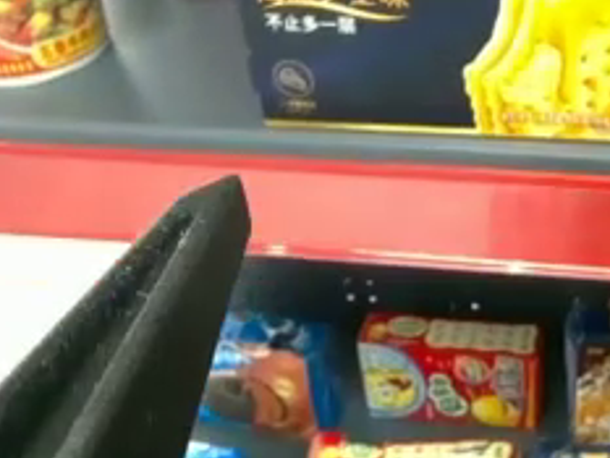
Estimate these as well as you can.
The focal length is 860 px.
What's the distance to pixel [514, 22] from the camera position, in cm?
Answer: about 31.0cm
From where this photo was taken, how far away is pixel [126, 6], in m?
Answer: about 0.486m
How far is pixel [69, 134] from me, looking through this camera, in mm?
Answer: about 390mm
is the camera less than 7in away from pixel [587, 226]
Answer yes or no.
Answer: no
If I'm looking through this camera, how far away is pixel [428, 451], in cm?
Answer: about 61.6cm
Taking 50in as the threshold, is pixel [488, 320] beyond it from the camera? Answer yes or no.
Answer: no
